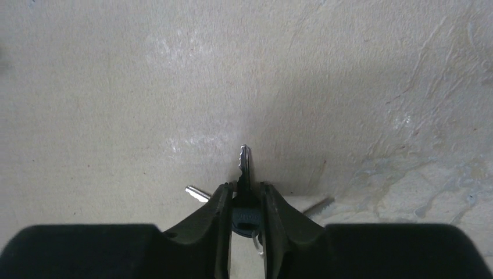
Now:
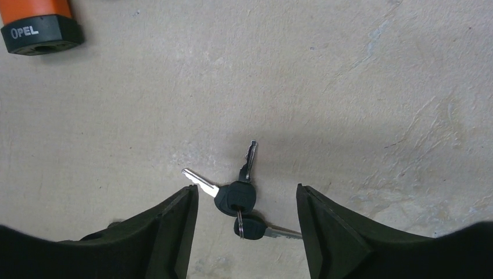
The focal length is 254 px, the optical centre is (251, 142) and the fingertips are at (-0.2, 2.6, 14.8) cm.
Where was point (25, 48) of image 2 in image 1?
out of view
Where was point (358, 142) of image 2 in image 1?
[350, 103]
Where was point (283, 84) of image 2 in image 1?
[235, 50]
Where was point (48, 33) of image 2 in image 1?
out of view
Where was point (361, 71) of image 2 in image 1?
[333, 6]
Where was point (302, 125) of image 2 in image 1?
[272, 97]
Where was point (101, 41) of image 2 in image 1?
[8, 49]
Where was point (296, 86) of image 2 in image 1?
[253, 48]
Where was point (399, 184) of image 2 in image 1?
[413, 146]
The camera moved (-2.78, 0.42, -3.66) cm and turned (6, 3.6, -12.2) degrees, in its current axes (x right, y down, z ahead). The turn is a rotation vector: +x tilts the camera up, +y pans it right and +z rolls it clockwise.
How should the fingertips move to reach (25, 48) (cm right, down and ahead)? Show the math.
In image 1: out of view, so can't triangulate
Depth ≈ 16.2 cm
Right of the camera ≈ -14.6 cm
Down from the camera ≈ -6.1 cm
Offset = (right, down, depth) - fingertips = (-14.6, -6.1, 16.2) - (-0.2, 2.6, 14.8) = (-14.4, -8.7, 1.4) cm
If I closed now, would that point be between the fingertips? no
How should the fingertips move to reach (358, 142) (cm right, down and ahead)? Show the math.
In image 1: (350, 103)
Lens distortion: small
Corrected for the turn = (350, 103) rotated by (-6, -3.6, 12.2) degrees = (335, 150)
Parallax in x = 335 - 358 = -23 px
Pixels from centre = 335 - 251 = 84 px
Depth = (focal length · move right - pixels from centre · move ahead) / parallax = (254 · (-2.78) - 84 · (-3.66)) / (-23) = (-706.12 - (-307.44)) / (-23) = -398.68 / (-23) = 17.3 cm
Right of the camera ≈ 7.4 cm
Down from the camera ≈ -0.1 cm
Offset = (right, down, depth) - fingertips = (7.4, -0.1, 17.3) - (-0.2, 2.6, 14.8) = (7.6, -2.7, 2.5) cm
If I closed now, would that point be between the fingertips? no
